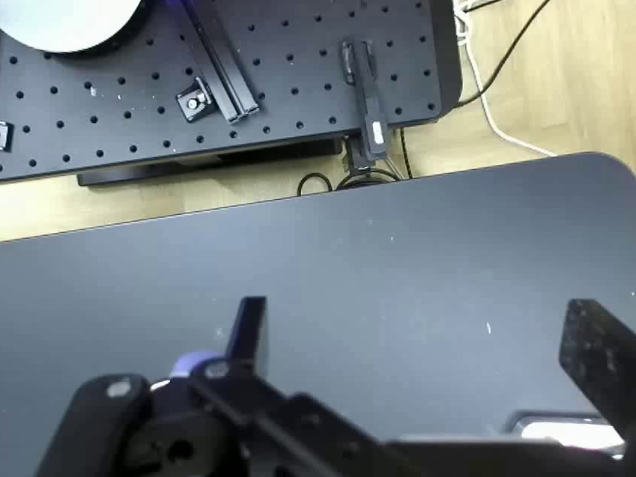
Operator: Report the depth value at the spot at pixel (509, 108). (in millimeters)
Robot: 1380
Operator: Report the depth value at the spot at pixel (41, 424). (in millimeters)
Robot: 533
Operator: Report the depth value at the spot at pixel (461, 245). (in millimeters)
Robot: 546
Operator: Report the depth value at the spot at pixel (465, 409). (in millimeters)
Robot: 556
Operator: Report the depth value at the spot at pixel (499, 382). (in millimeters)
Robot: 556
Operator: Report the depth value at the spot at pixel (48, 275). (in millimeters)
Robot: 525
